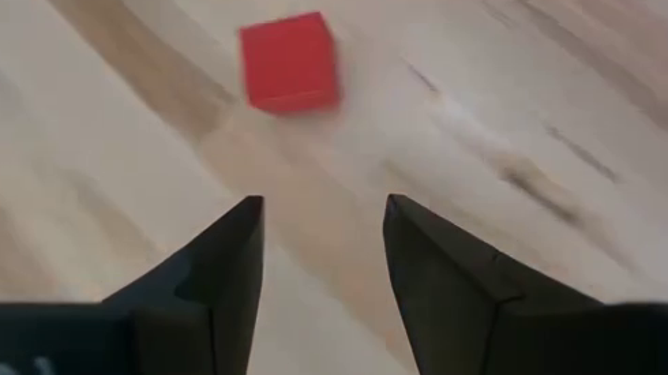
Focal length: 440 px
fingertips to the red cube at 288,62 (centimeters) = 6.7
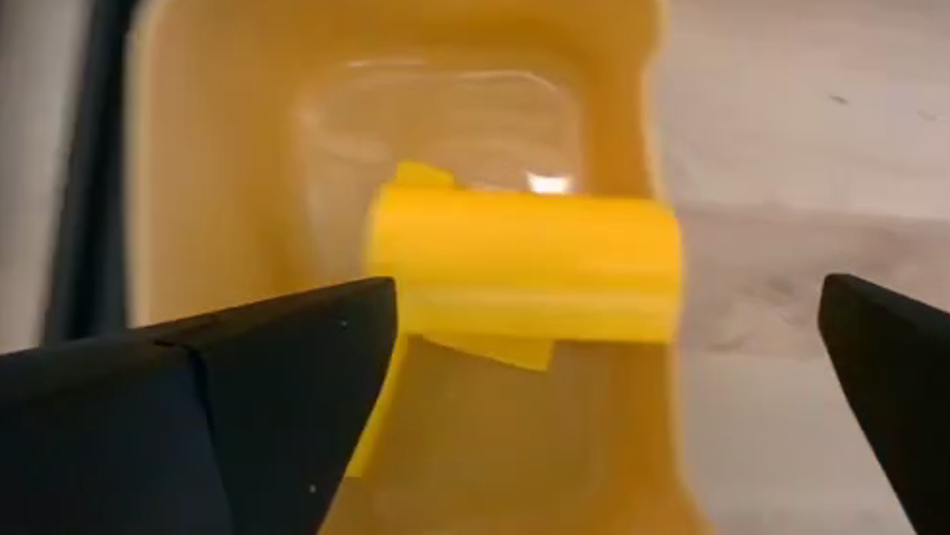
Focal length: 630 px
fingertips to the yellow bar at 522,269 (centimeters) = 3.2
